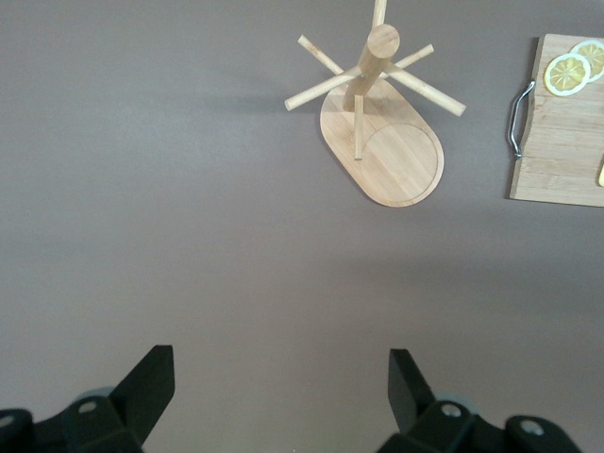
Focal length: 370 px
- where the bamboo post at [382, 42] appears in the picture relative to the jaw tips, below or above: Above.
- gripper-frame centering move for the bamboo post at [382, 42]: Right 7.0 cm, then up 19.5 cm.
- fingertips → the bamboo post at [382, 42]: 24.6 cm.
